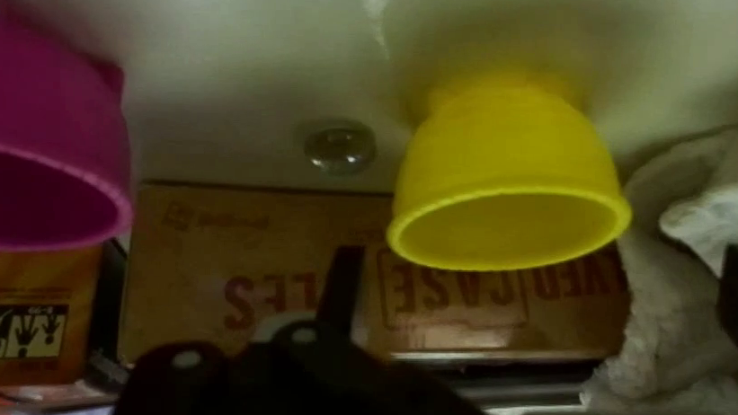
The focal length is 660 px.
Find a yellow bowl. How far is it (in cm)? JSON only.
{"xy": [553, 209], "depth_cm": 17.7}
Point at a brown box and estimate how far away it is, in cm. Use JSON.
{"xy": [234, 245], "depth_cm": 18.7}
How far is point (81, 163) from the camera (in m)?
0.116
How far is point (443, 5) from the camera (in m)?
0.135
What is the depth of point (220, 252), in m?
0.185
